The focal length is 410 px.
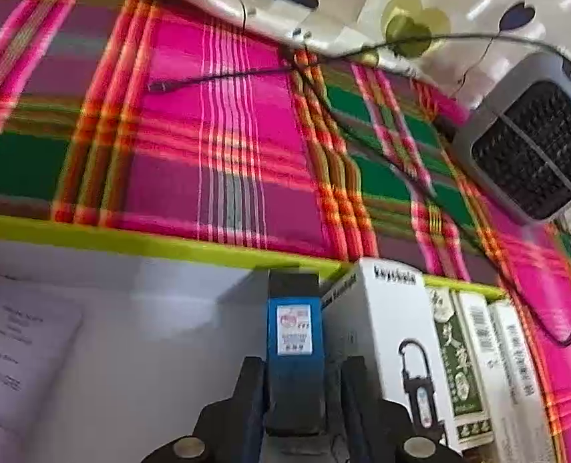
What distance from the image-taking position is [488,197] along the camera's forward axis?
1.036 ft

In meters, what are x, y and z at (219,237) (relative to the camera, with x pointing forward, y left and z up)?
(0.173, 0.028, -0.003)

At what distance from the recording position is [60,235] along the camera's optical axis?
10.9 cm

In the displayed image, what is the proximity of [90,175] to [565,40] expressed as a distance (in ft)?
1.437

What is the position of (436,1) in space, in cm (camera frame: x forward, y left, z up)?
(31.8, -13.6, 21.7)

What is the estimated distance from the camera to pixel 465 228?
0.898ft

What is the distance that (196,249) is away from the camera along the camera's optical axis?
0.415ft

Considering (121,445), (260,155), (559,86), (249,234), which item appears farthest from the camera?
(559,86)

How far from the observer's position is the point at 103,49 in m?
0.212

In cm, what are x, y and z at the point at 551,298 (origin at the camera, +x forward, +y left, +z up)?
(28.5, -22.0, -5.2)

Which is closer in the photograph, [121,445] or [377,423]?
[377,423]

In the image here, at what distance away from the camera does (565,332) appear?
27.0 cm

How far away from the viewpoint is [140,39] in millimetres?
231

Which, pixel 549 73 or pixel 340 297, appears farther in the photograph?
pixel 549 73

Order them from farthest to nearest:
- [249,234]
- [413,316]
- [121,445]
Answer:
[249,234] > [413,316] > [121,445]

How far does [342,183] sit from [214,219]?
0.287 feet

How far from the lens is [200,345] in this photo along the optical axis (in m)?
0.139

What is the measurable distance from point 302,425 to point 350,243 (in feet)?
0.382

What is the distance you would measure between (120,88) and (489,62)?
36.6 centimetres

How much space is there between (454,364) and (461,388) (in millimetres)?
10

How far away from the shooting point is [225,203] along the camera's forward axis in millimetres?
185

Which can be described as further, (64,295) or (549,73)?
(549,73)

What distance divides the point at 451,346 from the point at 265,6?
25.9cm
